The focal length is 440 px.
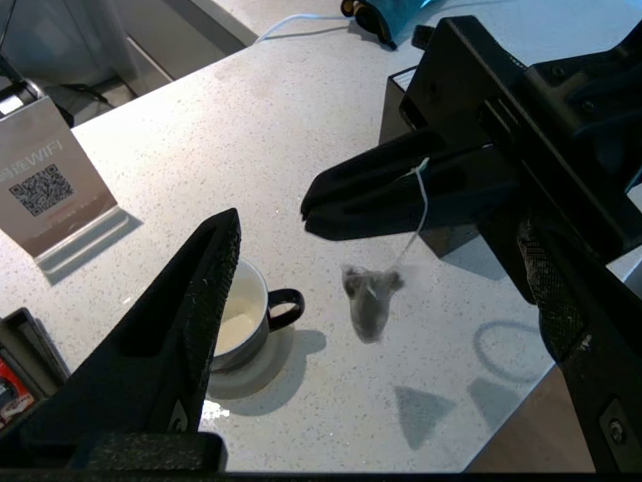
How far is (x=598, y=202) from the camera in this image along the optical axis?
14.5cm

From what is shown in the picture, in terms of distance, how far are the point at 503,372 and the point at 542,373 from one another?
0.04 m

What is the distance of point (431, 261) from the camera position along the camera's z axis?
47.4 centimetres

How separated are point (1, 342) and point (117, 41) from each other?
134.6 centimetres

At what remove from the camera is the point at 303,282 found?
18.15 inches

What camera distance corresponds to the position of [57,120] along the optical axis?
0.39m

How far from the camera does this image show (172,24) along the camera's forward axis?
3.158 ft

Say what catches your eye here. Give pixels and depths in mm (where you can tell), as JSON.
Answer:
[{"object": "white desk", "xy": [196, 147], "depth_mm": 557}, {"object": "cup", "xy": [239, 323], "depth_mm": 360}, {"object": "tea bag", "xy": [372, 302]}]

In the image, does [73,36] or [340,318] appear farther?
[73,36]

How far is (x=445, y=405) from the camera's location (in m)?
0.39

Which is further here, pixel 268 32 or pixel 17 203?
pixel 268 32

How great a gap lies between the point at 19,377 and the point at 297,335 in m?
0.23

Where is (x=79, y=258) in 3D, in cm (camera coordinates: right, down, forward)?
(-25.5, 1.8, 47.2)

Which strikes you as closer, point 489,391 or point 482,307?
point 489,391

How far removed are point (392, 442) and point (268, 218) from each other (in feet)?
0.88

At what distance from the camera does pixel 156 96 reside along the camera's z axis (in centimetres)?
60.6

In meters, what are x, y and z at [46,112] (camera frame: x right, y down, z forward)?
(-0.234, -0.110, 0.382)

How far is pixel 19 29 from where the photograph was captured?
137.3 centimetres
